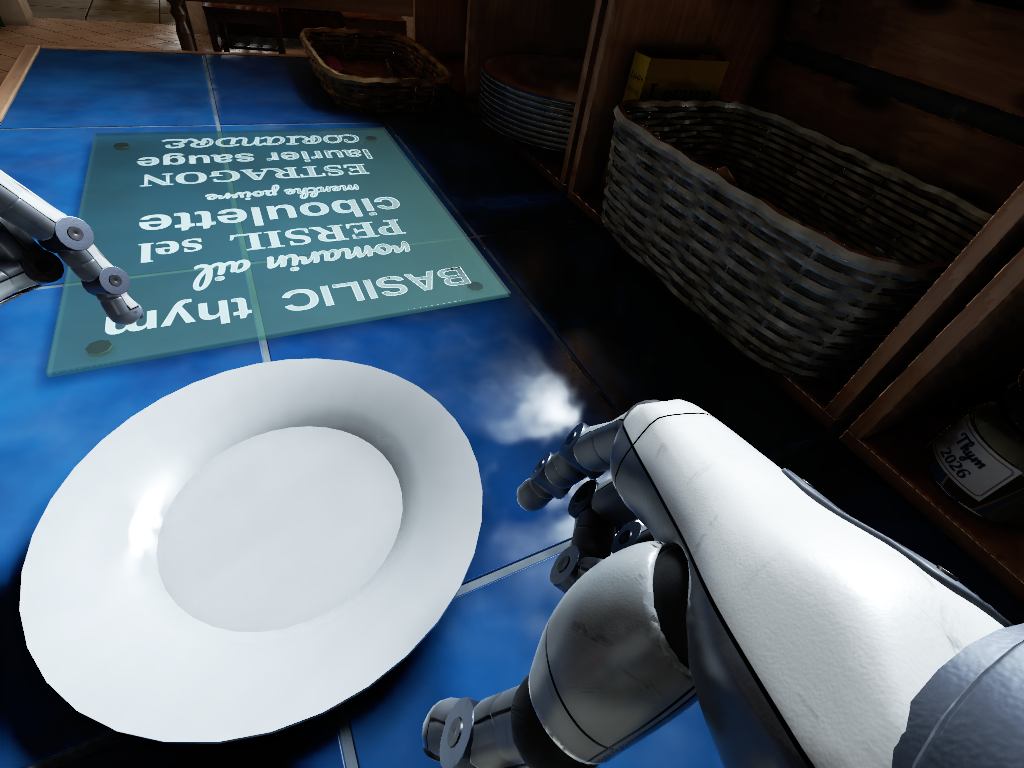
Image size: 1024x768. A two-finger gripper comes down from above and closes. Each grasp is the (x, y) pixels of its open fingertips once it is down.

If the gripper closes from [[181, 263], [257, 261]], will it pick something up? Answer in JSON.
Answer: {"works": false, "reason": "misses"}

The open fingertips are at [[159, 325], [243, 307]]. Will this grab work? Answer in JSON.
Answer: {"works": false, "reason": "misses"}

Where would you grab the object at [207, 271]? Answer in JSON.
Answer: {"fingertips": [[178, 288], [255, 274]]}

